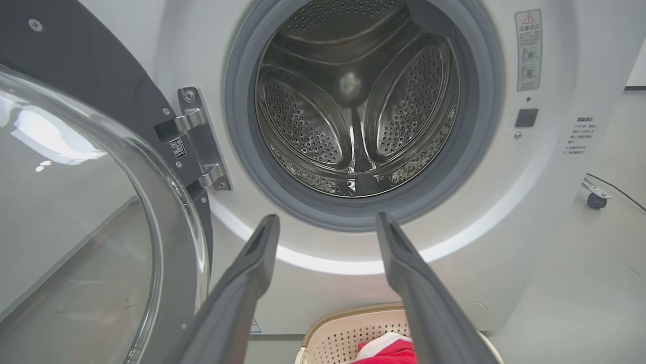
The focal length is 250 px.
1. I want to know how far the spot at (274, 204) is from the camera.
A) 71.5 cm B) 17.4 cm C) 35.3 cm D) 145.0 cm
C
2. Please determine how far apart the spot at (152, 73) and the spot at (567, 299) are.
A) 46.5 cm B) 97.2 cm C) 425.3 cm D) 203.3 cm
B
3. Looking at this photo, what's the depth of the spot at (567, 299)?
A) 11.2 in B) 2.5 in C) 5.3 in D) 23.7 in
D
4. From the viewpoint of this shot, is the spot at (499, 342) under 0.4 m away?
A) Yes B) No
B
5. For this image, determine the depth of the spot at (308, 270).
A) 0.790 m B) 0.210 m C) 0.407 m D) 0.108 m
C
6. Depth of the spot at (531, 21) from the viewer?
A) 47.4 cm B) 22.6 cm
B
